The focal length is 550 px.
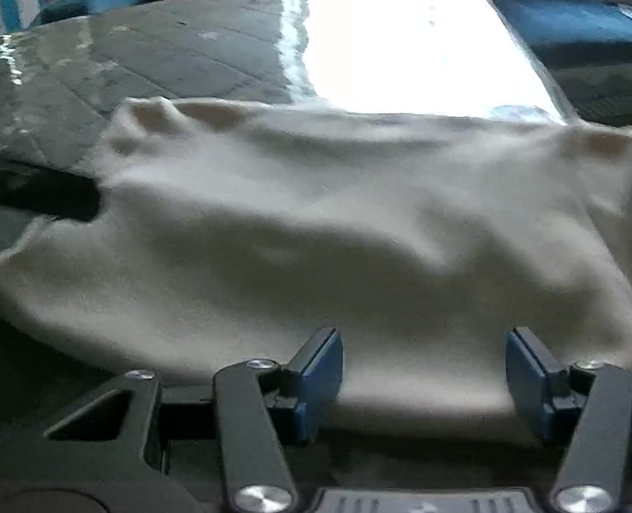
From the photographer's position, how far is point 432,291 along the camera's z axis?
7.21 inches

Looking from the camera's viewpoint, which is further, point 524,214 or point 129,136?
point 129,136

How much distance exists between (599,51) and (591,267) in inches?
53.62

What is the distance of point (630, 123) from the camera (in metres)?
1.353

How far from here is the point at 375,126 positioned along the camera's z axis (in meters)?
0.250

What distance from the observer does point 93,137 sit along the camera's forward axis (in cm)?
34.5

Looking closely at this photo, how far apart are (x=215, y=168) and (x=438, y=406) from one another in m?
0.150

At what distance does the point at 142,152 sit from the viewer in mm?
264

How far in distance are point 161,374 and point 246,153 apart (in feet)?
0.385

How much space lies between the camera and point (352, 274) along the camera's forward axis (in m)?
0.192

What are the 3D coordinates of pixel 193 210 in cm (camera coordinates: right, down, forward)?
(-5.2, -1.8, 22.5)

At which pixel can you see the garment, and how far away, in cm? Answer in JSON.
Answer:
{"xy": [335, 229], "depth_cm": 20.2}

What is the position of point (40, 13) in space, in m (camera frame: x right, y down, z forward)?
(-0.792, -0.631, 1.264)

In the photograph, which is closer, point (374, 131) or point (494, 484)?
point (494, 484)

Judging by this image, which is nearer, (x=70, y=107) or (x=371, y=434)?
(x=371, y=434)

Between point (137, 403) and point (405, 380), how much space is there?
99 millimetres

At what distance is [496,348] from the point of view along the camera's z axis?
0.166 metres

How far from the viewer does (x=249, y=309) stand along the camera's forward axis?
197 millimetres
